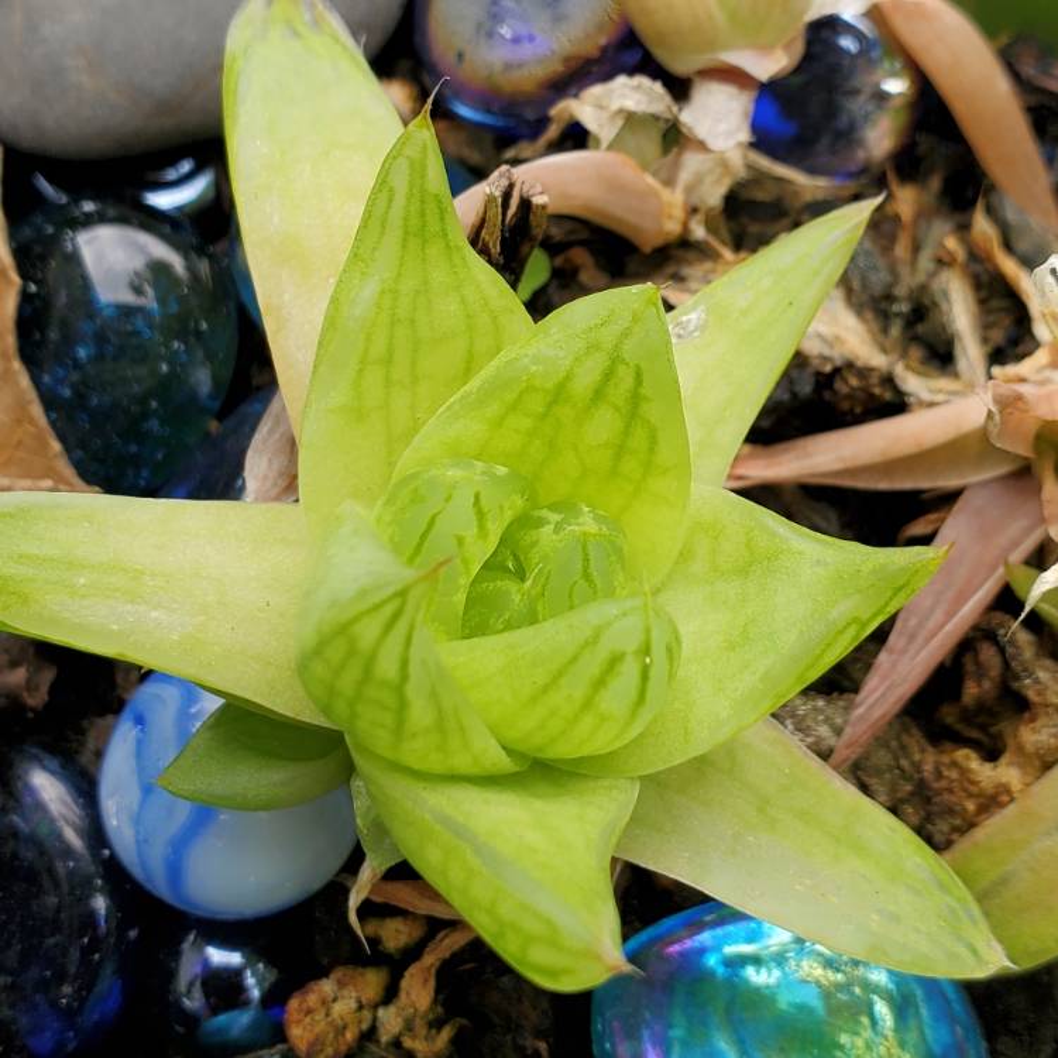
<question>Give me the width of the black glass stone at (124,336), please. Measure in meters.</question>
<answer>I'd estimate 0.014 m.</answer>
<question>What distance is the black glass stone at (124,336) from the camera at, in meters?</question>
<answer>0.133 m, roughly.</answer>
<question>Can you tell how far the pale green leaf at (398,329) is from the camera, in meters?</question>
<answer>Somewhere near 0.105 m.</answer>
